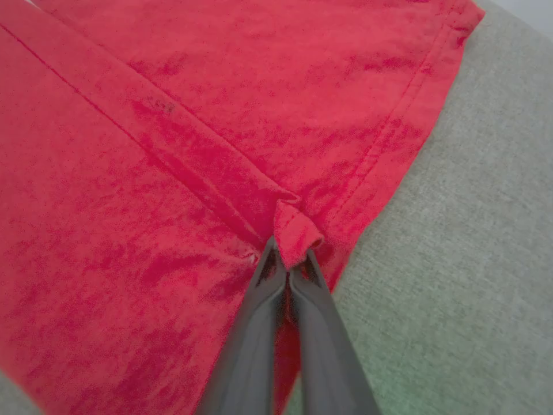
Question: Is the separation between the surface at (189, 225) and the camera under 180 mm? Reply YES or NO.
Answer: YES

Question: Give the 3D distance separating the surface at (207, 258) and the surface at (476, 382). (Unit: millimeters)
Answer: 101 mm

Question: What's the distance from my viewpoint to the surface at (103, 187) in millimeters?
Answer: 94 mm

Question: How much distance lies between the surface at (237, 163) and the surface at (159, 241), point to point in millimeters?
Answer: 36 mm

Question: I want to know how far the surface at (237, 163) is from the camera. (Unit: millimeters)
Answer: 100 mm

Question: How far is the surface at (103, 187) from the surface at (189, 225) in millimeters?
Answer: 31 mm

